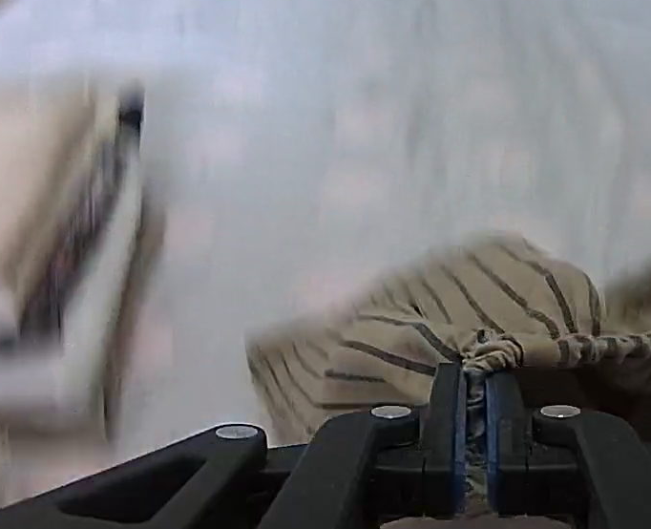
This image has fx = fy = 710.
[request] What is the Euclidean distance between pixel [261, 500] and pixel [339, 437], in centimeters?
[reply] 1.4 cm
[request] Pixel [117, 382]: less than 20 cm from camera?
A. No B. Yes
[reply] A
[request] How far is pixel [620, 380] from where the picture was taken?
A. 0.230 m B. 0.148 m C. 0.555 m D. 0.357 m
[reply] B
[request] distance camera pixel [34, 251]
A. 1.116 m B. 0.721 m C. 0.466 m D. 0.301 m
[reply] C
